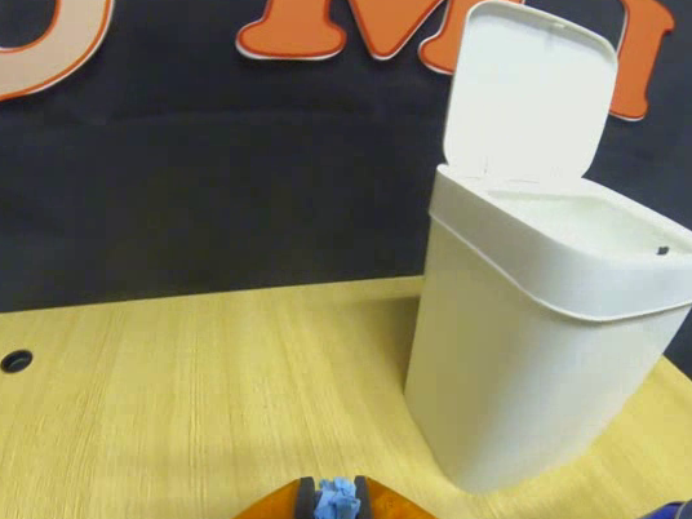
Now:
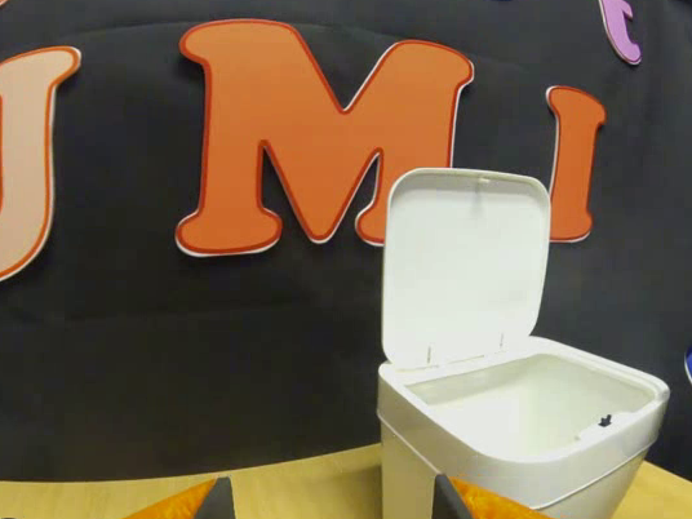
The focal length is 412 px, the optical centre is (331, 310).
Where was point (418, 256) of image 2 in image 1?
[487, 73]
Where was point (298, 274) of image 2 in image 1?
[358, 87]
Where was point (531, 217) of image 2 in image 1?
[598, 69]
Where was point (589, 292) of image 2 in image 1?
[634, 177]
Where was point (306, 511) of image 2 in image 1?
[331, 338]
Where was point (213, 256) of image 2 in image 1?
[274, 59]
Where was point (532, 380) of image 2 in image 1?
[582, 214]
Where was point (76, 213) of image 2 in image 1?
[134, 25]
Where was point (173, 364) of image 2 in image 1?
[216, 173]
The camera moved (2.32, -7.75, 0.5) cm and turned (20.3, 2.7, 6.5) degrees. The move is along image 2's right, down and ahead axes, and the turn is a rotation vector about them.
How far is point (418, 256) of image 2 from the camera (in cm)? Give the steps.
Match in image 1: (487, 73)
Lens distortion: too large to triangulate
Depth ≈ 35.2 cm
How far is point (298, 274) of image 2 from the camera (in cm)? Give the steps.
Match in image 1: (358, 87)
Lens distortion: too large to triangulate
Depth ≈ 50.3 cm
